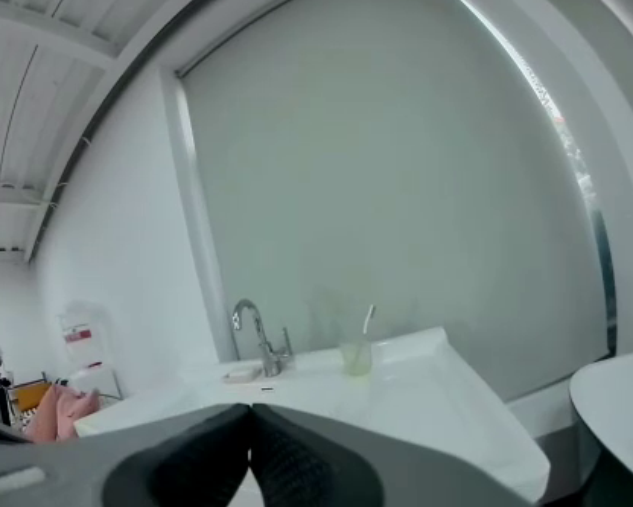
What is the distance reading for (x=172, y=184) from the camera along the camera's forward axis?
0.88 meters

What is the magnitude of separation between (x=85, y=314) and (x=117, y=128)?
1282 mm

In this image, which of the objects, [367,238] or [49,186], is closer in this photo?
[367,238]

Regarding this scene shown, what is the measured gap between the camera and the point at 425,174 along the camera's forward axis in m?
0.76

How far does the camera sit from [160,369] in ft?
2.80

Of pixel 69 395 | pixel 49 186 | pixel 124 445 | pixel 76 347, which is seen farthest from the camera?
pixel 49 186

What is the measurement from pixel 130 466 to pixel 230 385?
0.72 m

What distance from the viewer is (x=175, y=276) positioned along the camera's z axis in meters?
0.84

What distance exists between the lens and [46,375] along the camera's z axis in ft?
5.33

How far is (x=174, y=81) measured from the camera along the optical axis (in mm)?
1085

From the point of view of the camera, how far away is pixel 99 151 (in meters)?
1.15

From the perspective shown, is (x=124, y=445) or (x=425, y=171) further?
(x=425, y=171)

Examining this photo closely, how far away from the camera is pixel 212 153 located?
1.00m

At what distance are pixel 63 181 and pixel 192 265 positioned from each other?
215.3 centimetres

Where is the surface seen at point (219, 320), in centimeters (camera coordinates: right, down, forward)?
(-38.5, 26.9, 84.3)

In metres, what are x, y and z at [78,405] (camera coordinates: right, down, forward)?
(-0.890, 0.576, 0.452)

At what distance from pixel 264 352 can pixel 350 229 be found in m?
0.50

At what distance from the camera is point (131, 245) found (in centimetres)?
94.9

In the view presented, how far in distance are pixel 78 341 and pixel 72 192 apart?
138.1cm

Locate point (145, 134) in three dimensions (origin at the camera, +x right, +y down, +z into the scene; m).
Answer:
(-0.865, -0.689, 0.971)

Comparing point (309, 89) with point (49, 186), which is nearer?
point (309, 89)

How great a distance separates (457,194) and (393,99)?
0.40 meters

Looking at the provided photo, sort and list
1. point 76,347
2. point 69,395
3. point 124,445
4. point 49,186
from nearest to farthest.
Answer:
1. point 124,445
2. point 69,395
3. point 76,347
4. point 49,186
